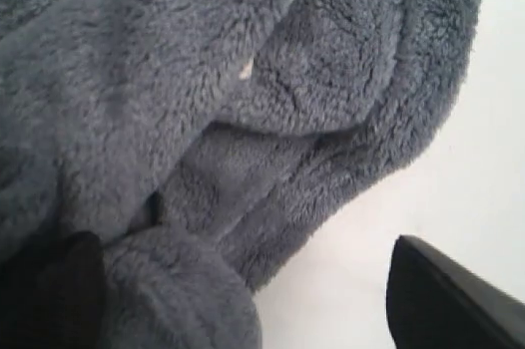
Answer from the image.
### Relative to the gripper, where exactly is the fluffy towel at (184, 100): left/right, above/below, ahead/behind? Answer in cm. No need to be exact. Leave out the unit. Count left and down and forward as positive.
2, -4, 2

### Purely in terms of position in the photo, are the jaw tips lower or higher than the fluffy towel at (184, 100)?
lower

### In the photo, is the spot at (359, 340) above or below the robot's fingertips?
below

